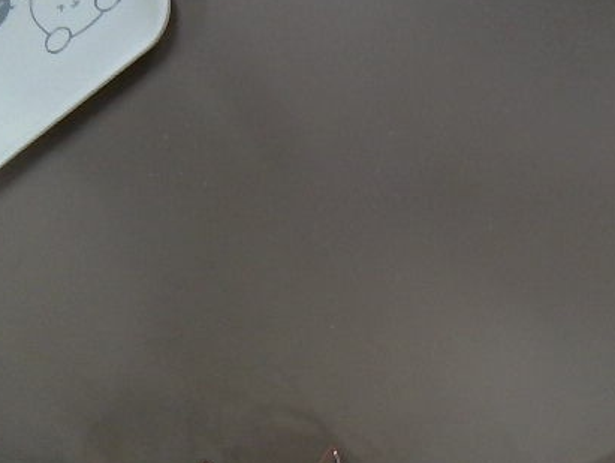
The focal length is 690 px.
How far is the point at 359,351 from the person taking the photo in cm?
44.2

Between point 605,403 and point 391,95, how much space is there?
23.1cm

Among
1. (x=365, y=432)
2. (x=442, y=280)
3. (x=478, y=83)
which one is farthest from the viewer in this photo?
(x=365, y=432)

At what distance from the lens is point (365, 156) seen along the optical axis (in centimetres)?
41.4

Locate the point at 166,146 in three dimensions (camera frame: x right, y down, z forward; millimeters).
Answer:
(-87, -53, 436)

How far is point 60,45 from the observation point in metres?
0.43

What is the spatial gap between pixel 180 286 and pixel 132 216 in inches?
2.13

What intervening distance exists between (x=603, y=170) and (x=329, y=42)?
0.581 feet

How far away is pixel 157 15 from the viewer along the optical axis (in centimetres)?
41.5

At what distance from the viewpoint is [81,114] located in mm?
441

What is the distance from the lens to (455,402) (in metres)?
0.44

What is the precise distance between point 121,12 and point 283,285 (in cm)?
19.3

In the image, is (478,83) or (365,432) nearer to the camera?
(478,83)

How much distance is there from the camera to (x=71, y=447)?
49.3 cm

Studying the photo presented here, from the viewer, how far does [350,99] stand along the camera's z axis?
0.41 m

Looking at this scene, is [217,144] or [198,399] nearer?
[217,144]

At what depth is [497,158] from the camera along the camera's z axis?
0.40 metres

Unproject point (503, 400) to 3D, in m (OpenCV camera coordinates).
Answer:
(0.123, 0.106, 0.431)

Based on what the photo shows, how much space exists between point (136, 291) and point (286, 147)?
0.14m

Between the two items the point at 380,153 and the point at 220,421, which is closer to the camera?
the point at 380,153

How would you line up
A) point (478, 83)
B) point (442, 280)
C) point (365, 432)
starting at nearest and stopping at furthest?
point (478, 83)
point (442, 280)
point (365, 432)

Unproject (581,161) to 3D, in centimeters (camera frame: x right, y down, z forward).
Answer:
(16.0, -4.1, 39.2)

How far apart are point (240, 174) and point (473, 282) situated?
15.8 cm
